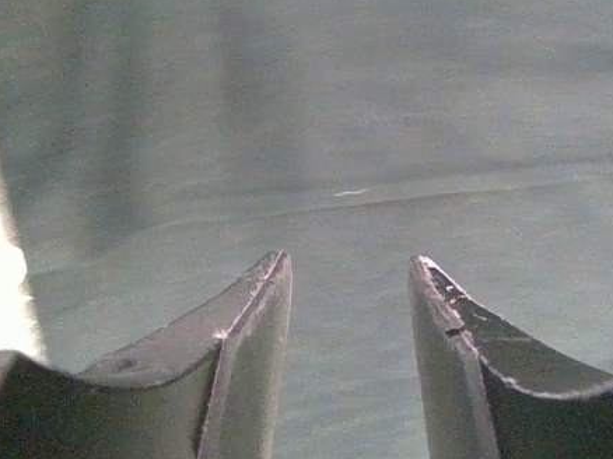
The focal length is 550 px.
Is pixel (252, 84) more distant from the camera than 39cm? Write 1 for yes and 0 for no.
0
